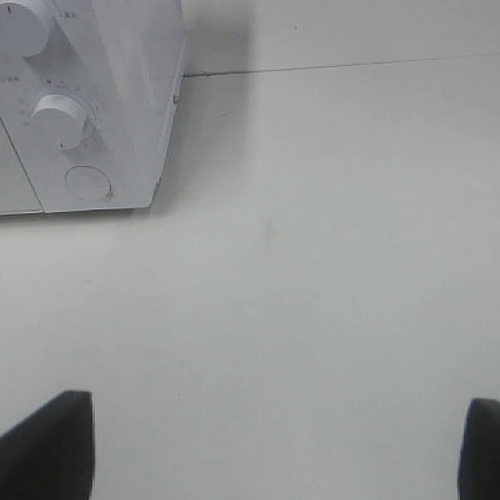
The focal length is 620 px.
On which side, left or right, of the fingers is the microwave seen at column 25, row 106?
Left
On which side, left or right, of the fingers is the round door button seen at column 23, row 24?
Left
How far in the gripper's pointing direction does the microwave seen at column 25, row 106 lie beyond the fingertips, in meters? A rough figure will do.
0.37 meters
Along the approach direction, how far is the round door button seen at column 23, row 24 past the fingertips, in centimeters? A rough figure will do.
33 centimeters
